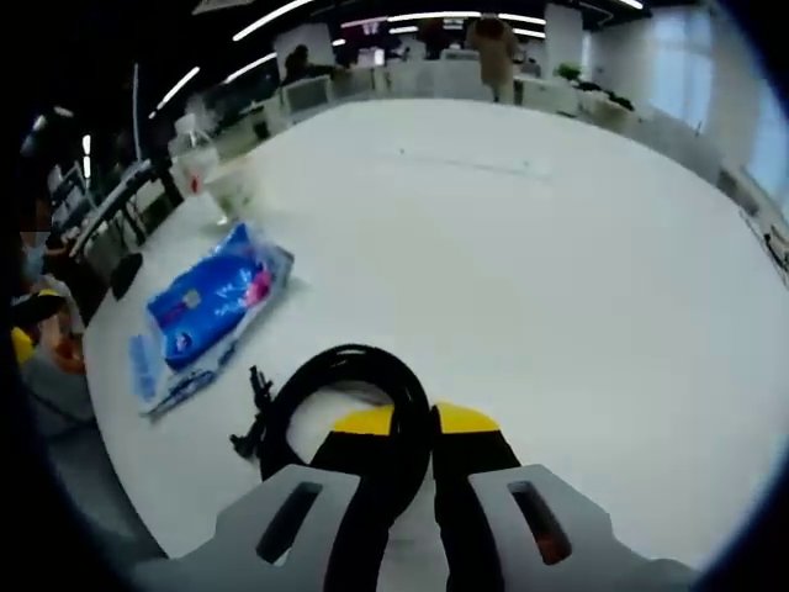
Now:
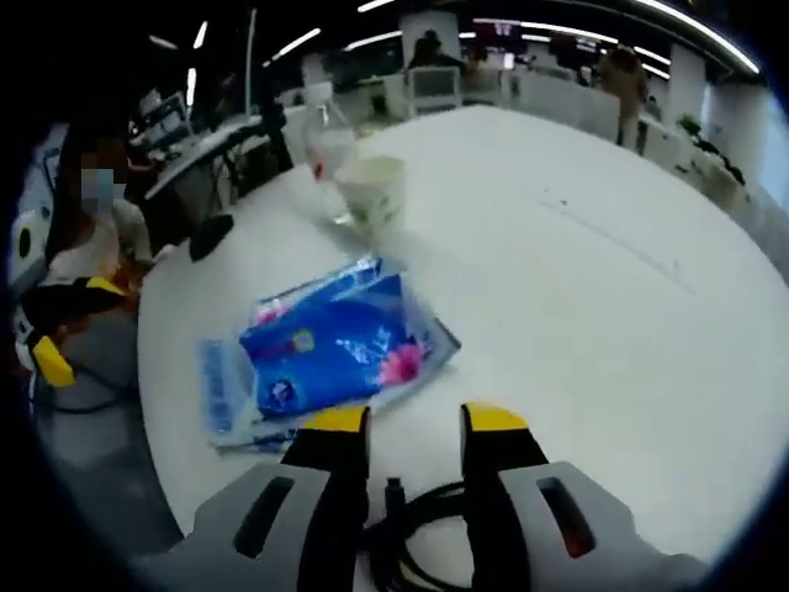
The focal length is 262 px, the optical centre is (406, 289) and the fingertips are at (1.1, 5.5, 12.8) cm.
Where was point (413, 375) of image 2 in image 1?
[266, 293]
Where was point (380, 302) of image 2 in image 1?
[236, 250]
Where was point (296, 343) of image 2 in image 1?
[188, 302]
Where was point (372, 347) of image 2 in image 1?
[237, 284]
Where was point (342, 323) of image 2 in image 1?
[215, 276]
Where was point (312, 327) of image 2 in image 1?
[197, 286]
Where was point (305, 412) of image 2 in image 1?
[201, 353]
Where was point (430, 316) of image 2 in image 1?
[272, 246]
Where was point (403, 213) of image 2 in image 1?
[262, 195]
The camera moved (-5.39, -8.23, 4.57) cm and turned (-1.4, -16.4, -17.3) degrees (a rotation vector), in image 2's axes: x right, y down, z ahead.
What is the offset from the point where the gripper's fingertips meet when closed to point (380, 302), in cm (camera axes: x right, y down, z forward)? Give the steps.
In image 1: (236, 250)
Lens distortion: too large to triangulate
Depth ≈ 17.6 cm
Right of the camera = (x - centre x) × depth / focal length = (380 - 406) × 17.6 / 262 = -1.7 cm
Down from the camera = (y - centre y) × depth / focal length = (302 - 289) × 17.6 / 262 = 0.9 cm
Offset = (right, down, depth) - fingertips = (-1.7, 0.9, 17.6) - (1.1, 5.5, 12.8) = (-2.8, -4.6, 4.8) cm
Between the fingers? no
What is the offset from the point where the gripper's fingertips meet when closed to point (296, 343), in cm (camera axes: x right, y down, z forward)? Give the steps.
In image 1: (188, 302)
Lens distortion: too large to triangulate
Depth ≈ 17.5 cm
Right of the camera ≈ -8.0 cm
Down from the camera ≈ 3.9 cm
Offset = (right, down, depth) - fingertips = (-8.0, 3.9, 17.5) - (1.1, 5.5, 12.8) = (-9.1, -1.6, 4.7) cm
Between the fingers? no
